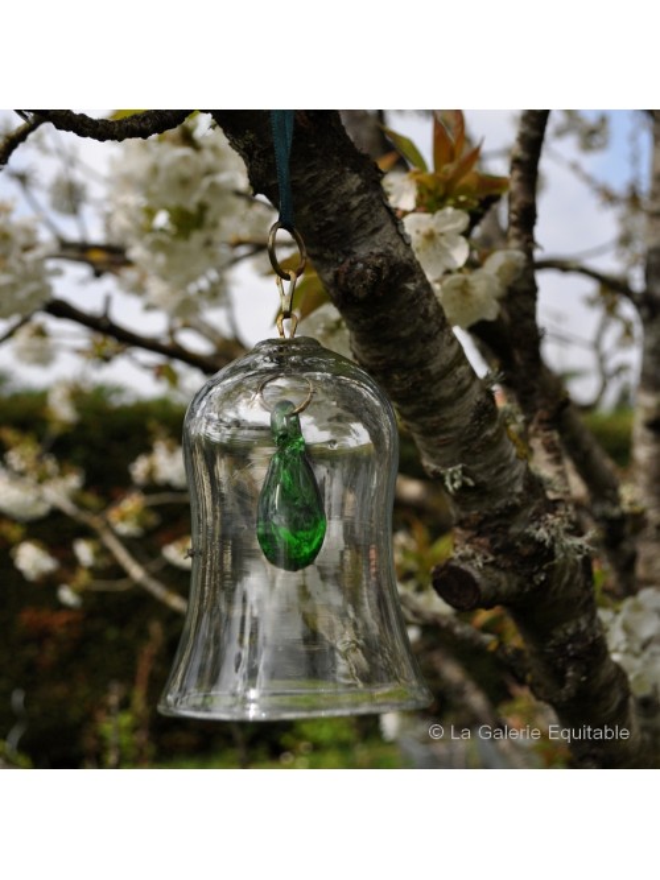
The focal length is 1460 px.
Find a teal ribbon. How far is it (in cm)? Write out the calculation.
Location: (283, 161)
Edge pixels: (281, 110), (289, 231)
Apparent size = sqrt((289 - 281)**2 + (231 - 110)**2) = 121 px
Actual size ~ 3.5 cm
Distance from the camera = focal length * actual size / apparent size = 1460 * 3.5 / 121 = 42.2 cm
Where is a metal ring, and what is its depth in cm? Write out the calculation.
Location: (275, 256)
Edge pixels: (277, 220), (297, 277)
Apparent size = sqrt((297 - 277)**2 + (277 - 220)**2) = 60 px
Actual size ~ 1.8 cm
Distance from the camera = focal length * actual size / apparent size = 1460 * 1.8 / 60 = 43.8 cm
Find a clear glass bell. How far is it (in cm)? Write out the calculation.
Location: (291, 544)
Edge pixels: (291, 341), (293, 715)
Apparent size = sqrt((293 - 291)**2 + (715 - 341)**2) = 374 px
Actual size ~ 10.9 cm
Distance from the camera = focal length * actual size / apparent size = 1460 * 10.9 / 374 = 42.6 cm
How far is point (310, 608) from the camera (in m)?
0.41
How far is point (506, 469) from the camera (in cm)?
51.8
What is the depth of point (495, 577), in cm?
51.1
